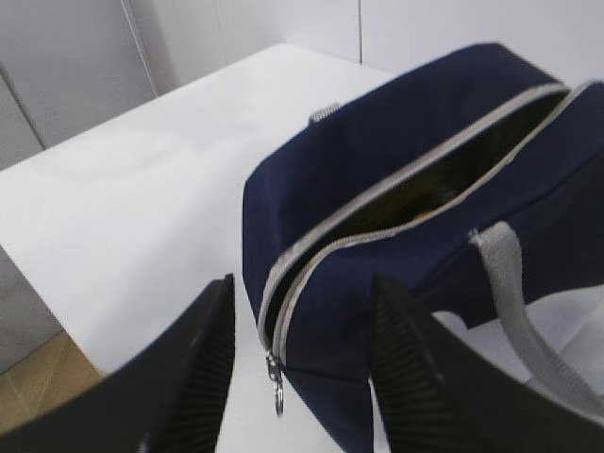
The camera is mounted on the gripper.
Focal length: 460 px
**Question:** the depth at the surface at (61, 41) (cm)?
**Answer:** 114.5

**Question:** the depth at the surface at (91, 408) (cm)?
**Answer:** 6.6

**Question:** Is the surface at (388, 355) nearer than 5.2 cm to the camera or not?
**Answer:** Nope.

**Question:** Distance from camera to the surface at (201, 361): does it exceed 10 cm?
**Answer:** Nope.

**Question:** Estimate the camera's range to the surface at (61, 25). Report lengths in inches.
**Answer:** 44.7

